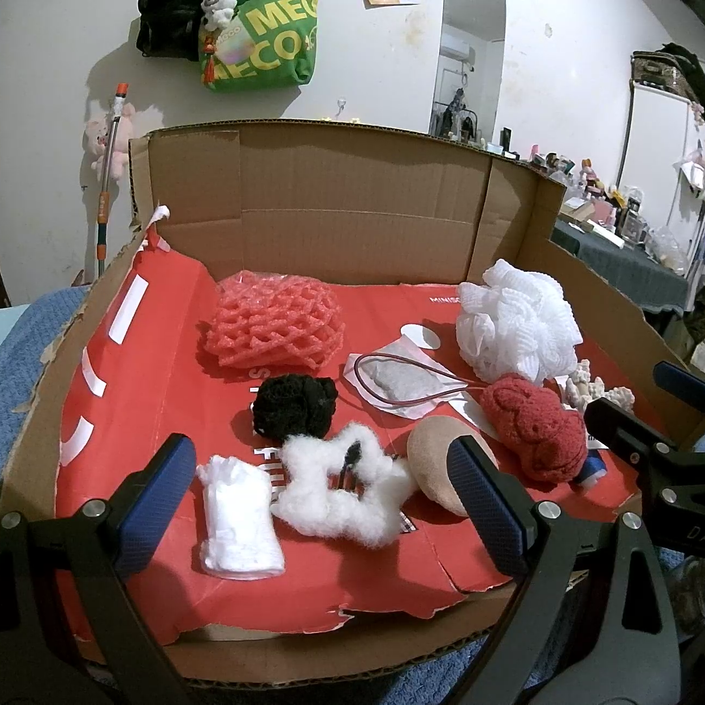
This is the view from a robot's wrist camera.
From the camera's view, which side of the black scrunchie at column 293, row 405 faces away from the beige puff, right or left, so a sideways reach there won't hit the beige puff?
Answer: Left.
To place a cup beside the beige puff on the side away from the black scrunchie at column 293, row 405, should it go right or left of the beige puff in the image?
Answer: Right.
